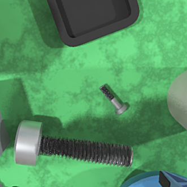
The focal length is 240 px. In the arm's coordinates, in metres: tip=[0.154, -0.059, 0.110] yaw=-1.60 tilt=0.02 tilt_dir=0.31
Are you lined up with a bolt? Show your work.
Bolt: pixel (66, 148)
Where the gripper would land: (75, 144)
Gap right in the image ~ -0.007 m
Gap up in the image ~ -0.001 m
Image right, in the arm's axes = (cos(yaw), sin(yaw)) = (cos(-1.60), sin(-1.60)) = (-0.029, -1.000)
Image up, in the arm's axes = (-sin(yaw), cos(yaw)) = (1.000, -0.029)
Move = gap right * image right + gap up * image up = -0.007 * (-0.029, -1.000) + (-0.001) * (1.000, -0.029) = (-0.001, 0.007) m
Target = tip + move = (0.154, -0.059) + (-0.001, 0.007) = (0.153, -0.052) m
Length of the move = sqrt((-0.001)**2 + 0.007**2) = 0.007 m
Lined up (within 0.02 m)? 0.007 < 0.02, so yes
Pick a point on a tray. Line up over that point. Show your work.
Tray: pixel (89, 2)
Where the gripper would land: (75, 144)
Gap right in the image ~ 0.012 m
Gap up in the image ~ 0.117 m
Image right, in the arm's axes = (cos(yaw), sin(yaw)) = (cos(-1.60), sin(-1.60)) = (-0.029, -1.000)
Image up, in the arm's axes = (-sin(yaw), cos(yaw)) = (1.000, -0.029)
Move = gap right * image right + gap up * image up = 0.012 * (-0.029, -1.000) + 0.117 * (1.000, -0.029) = (0.117, -0.015) m
Target = tip + move = (0.154, -0.059) + (0.117, -0.015) = (0.271, -0.074) m
Length of the move = sqrt(0.117**2 + (-0.015)**2) = 0.118 m
Lined up before moving (within 0.02 m)? 0.118 >= 0.02, so no
